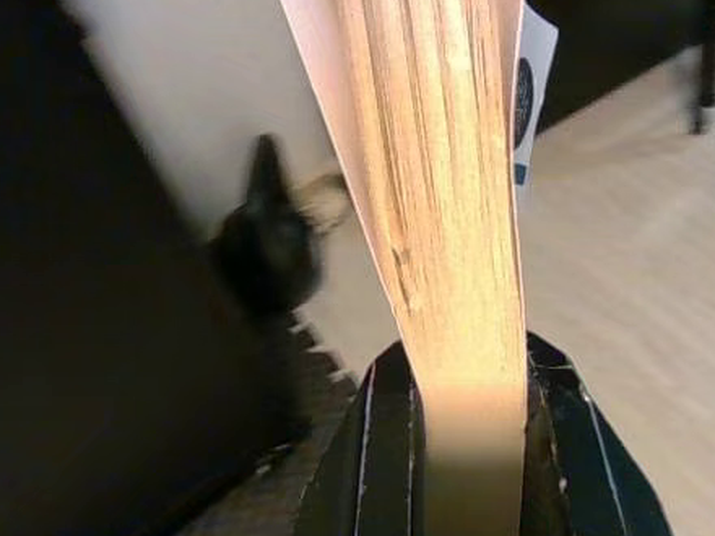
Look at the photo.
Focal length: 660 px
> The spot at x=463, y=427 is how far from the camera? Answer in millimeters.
Roughly 81 mm
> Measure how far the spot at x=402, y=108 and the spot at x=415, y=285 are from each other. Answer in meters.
Roughly 0.023 m
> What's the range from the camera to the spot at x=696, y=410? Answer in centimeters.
Roughly 86.1 cm
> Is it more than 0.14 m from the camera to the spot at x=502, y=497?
No
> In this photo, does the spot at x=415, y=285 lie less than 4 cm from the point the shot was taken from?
No
